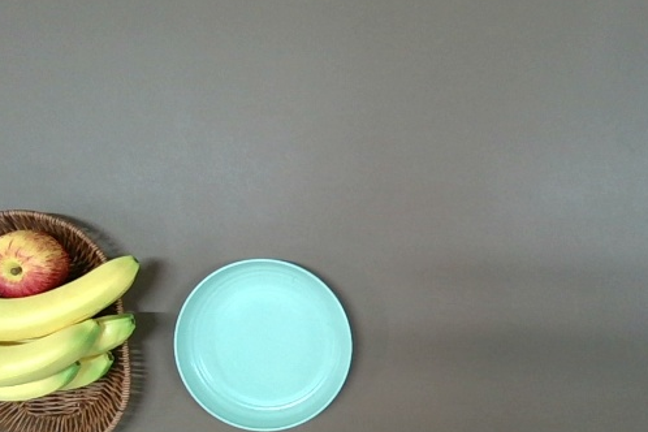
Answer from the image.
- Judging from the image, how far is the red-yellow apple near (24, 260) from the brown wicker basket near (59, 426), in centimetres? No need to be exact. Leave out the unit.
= 21
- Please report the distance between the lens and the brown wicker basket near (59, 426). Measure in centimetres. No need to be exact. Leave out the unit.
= 58
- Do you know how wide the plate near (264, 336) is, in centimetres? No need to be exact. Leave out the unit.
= 20
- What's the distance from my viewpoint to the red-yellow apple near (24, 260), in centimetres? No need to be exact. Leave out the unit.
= 50
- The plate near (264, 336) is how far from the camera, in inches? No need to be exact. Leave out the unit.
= 23
